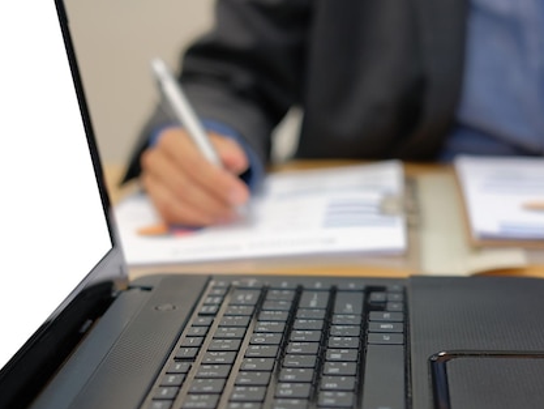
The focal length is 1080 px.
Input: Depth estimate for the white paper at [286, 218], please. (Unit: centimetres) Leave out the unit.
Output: 78.7
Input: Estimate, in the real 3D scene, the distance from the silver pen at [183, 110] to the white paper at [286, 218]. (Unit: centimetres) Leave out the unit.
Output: 12.2
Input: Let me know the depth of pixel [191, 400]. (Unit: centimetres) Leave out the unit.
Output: 54.8
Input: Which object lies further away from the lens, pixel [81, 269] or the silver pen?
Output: silver pen
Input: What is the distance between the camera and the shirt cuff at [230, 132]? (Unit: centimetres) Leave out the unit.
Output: 88.0
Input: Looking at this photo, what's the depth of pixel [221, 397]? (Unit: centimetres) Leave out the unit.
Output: 55.0
